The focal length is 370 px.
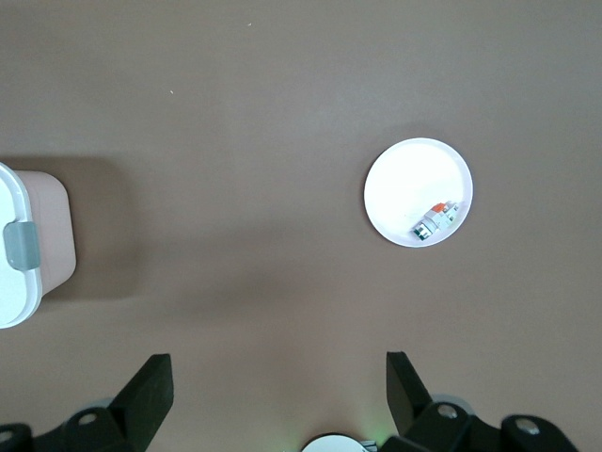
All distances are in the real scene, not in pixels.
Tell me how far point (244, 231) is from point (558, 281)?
1.899 feet

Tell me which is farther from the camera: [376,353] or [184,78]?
[376,353]

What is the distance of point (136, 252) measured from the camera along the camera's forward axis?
0.644 metres

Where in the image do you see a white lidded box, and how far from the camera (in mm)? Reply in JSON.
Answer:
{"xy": [19, 282], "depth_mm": 494}

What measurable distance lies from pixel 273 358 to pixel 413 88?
0.539 metres

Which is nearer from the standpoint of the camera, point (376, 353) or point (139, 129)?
point (139, 129)

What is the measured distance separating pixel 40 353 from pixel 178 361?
0.842 ft

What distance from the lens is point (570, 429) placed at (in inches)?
28.13

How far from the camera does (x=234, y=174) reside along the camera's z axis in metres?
0.622

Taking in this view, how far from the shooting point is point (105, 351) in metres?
0.676

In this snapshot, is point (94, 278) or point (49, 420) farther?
point (49, 420)

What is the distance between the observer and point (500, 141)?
0.617 m

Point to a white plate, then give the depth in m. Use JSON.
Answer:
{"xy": [404, 180], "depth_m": 0.622}

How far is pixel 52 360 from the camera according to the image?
677mm

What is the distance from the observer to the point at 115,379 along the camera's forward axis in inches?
27.00

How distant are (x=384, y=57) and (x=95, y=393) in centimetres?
80.3

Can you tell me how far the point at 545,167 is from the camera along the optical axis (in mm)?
625

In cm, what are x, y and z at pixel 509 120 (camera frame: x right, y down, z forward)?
(34.9, -18.2, 61.1)

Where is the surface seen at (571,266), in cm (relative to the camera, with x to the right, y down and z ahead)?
(48.8, 7.0, 65.6)
